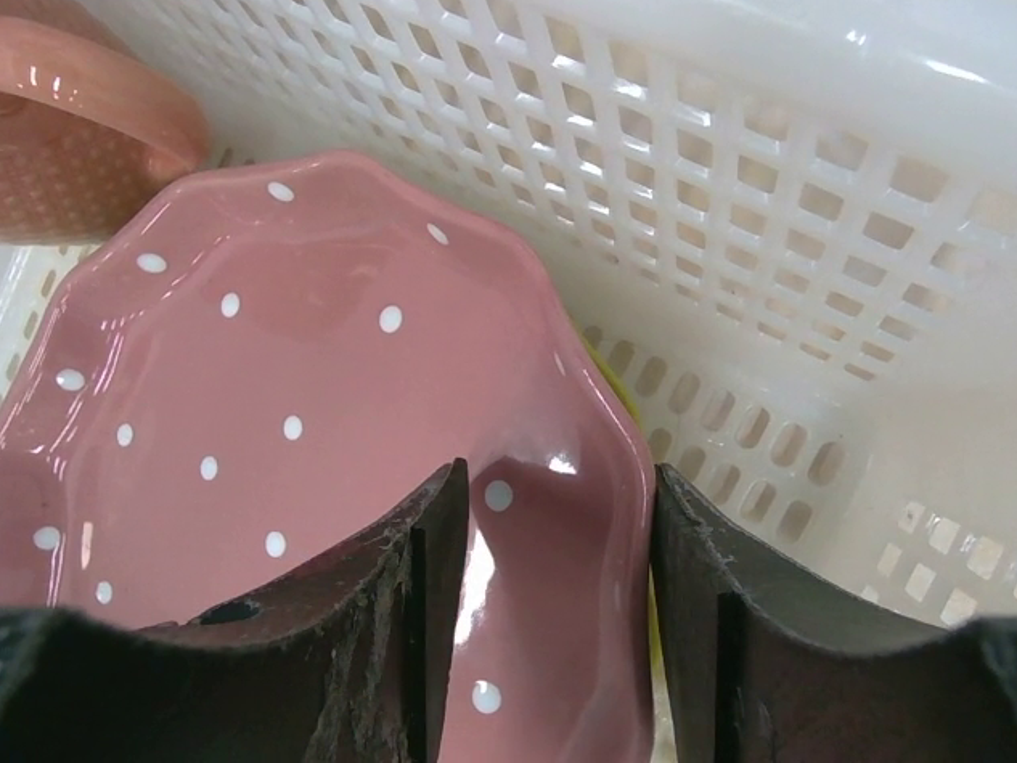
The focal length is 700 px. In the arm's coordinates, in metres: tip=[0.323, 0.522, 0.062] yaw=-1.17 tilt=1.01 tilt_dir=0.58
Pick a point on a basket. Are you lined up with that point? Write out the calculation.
Basket: pixel (884, 217)
Going straight down, the gripper lands at: (557, 477)
Offset right in the image ≈ 0.060 m
Offset up in the image ≈ 0.037 m
Image right, in the arm's axes = (cos(yaw), sin(yaw)) = (cos(-1.17), sin(-1.17)) = (0.390, -0.921)
Image up, in the arm's axes = (-sin(yaw), cos(yaw)) = (0.921, 0.390)
Move = offset right * image right + offset up * image up = 0.060 * (0.390, -0.921) + 0.037 * (0.921, 0.390) = (0.057, -0.041) m
New position = tip + move = (0.323, 0.522) + (0.057, -0.041) = (0.380, 0.481) m
Distance to move = sqrt(0.057^2 + (-0.041)^2) = 0.070 m
Lined up (within 0.02 m)? 0.070 >= 0.02, so no
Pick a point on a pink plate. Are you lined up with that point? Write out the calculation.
Pink plate: pixel (307, 341)
Going straight down, the gripper lands at: (557, 477)
Offset right in the image ≈ -0.065 m
Offset up in the image ≈ 0.033 m
Image right, in the arm's axes = (cos(yaw), sin(yaw)) = (cos(-1.17), sin(-1.17)) = (0.390, -0.921)
Image up, in the arm's axes = (-sin(yaw), cos(yaw)) = (0.921, 0.390)
Move = offset right * image right + offset up * image up = -0.065 * (0.390, -0.921) + 0.033 * (0.921, 0.390) = (0.005, 0.073) m
New position = tip + move = (0.323, 0.522) + (0.005, 0.073) = (0.328, 0.595) m
Distance to move = sqrt(0.005^2 + 0.073^2) = 0.073 m
Lined up (within 0.02 m)? 0.073 >= 0.02, so no
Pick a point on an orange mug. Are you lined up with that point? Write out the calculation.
Orange mug: pixel (47, 132)
Going straight down, the gripper lands at: (557, 477)
Offset right in the image ≈ -0.105 m
Offset up in the image ≈ 0.074 m
Image right, in the arm's axes = (cos(yaw), sin(yaw)) = (cos(-1.17), sin(-1.17)) = (0.390, -0.921)
Image up, in the arm's axes = (-sin(yaw), cos(yaw)) = (0.921, 0.390)
Move = offset right * image right + offset up * image up = -0.105 * (0.390, -0.921) + 0.074 * (0.921, 0.390) = (0.027, 0.126) m
New position = tip + move = (0.323, 0.522) + (0.027, 0.126) = (0.350, 0.648) m
Distance to move = sqrt(0.027^2 + 0.126^2) = 0.129 m
Lined up (within 0.02 m)? 0.129 >= 0.02, so no
